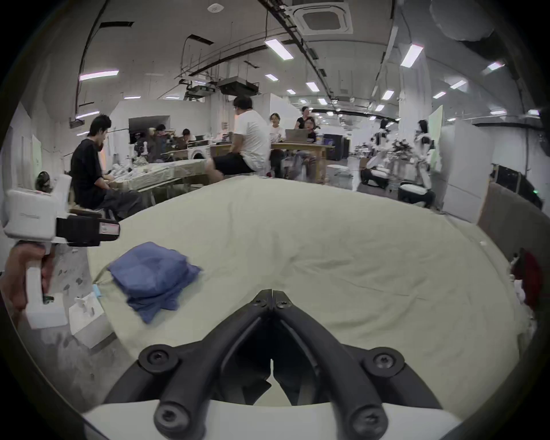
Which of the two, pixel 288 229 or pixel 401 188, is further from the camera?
pixel 401 188

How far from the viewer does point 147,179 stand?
1217 mm

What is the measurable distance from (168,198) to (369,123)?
8.06 meters

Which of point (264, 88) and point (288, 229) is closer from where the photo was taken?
point (288, 229)

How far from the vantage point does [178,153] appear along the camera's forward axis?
2.67m

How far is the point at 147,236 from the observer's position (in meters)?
0.46

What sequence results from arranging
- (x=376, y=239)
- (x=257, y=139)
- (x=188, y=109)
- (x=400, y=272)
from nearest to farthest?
(x=400, y=272)
(x=376, y=239)
(x=257, y=139)
(x=188, y=109)

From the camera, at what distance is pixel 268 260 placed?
0.39m

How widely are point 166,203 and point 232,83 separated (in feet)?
21.48

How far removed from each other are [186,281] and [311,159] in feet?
8.17

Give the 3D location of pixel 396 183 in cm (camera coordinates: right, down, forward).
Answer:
(265.4, -81.1, 287.3)

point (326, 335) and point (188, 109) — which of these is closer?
point (326, 335)

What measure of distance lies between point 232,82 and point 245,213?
675.2 cm

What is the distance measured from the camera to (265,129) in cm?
149.6

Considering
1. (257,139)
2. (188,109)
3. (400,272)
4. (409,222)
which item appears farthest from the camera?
(188,109)

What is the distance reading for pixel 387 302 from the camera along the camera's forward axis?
25.4 cm

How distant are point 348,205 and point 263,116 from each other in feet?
22.51

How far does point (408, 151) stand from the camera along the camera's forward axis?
1.93 meters

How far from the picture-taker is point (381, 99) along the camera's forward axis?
16.295 feet

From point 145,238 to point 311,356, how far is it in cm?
60.7

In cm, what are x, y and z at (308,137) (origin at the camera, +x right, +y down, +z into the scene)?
(47.0, -114.9, 204.6)

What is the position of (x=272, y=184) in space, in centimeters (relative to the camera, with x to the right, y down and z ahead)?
(-1.4, -22.6, 102.7)

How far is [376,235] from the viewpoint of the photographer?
49.2cm
